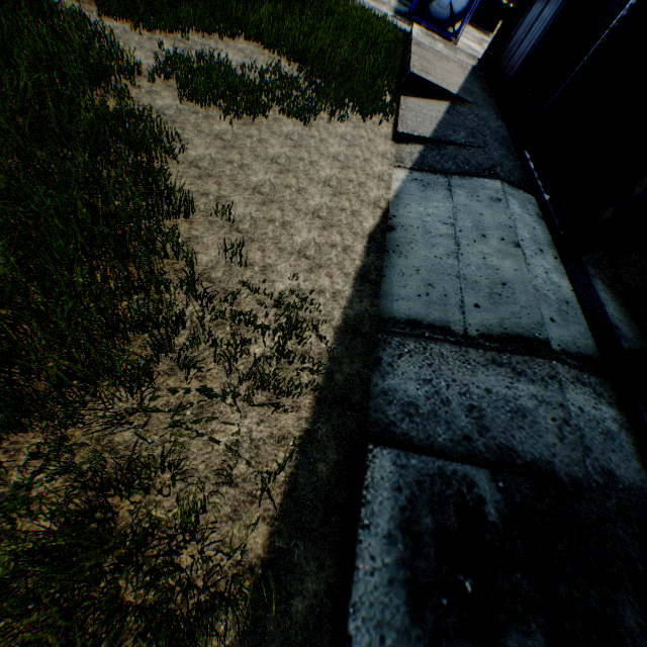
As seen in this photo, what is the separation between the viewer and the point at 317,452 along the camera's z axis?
3158mm

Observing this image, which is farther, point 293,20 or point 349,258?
point 293,20

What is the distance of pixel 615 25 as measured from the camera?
666 centimetres

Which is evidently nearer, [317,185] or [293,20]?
[317,185]

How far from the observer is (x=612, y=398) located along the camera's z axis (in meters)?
4.00

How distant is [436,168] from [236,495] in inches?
287

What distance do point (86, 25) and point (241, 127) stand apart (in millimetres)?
2953

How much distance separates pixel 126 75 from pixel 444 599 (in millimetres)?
8160

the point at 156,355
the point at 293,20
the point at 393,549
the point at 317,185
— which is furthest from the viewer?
the point at 293,20

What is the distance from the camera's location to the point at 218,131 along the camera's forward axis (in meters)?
5.67

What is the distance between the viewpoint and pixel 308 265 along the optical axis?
455cm

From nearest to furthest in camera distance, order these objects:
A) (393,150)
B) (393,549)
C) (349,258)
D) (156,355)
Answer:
(393,549), (156,355), (349,258), (393,150)

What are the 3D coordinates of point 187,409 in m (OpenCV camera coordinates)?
(-1.26, 0.80, 2.99)

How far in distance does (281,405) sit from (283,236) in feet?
8.70

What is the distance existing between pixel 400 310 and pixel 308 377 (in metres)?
1.73

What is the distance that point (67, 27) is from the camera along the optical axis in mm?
5504

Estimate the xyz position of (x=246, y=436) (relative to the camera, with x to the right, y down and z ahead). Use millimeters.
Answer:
(-724, 1055, 3027)

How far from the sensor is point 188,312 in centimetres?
354

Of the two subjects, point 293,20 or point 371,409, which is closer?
point 371,409

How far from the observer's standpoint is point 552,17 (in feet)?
31.6

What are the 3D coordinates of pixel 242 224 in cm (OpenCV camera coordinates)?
(-115, -139, 457)

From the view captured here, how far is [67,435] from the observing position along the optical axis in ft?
8.34

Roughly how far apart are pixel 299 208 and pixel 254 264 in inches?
60.5
